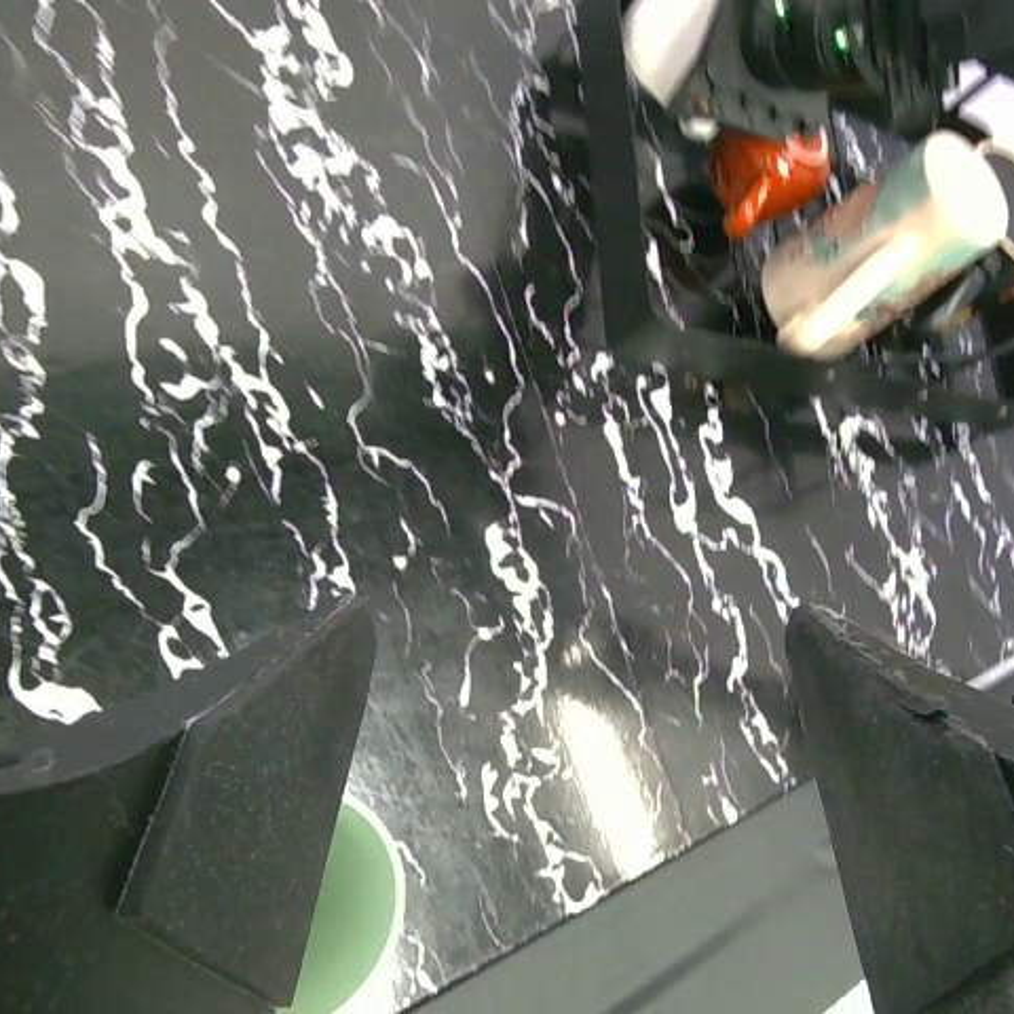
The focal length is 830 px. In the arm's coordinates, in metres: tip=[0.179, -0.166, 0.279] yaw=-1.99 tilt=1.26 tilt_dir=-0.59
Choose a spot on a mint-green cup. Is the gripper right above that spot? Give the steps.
Mint-green cup: at (362, 898)
Spot straight below the gripper: (290, 732)
Error right in the image ~ 0.016 m
Error up in the image ~ -0.062 m
Image right, in the arm's axes = (cos(yaw), sin(yaw)) = (cos(-1.99), sin(-1.99)) = (-0.407, -0.913)
Image up, in the arm's axes = (-sin(yaw), cos(yaw)) = (0.913, -0.407)
Move = error right * image right + error up * image up = 0.016 * (-0.407, -0.913) + (-0.062) * (0.913, -0.407) = (-0.063, 0.011) m
New position = tip + move = (0.179, -0.166) + (-0.063, 0.011) = (0.116, -0.155) m
Length of the move = sqrt((-0.063)**2 + 0.011**2) = 0.064 m
Lined up (within 0.02 m)? 0.064 >= 0.02, so no
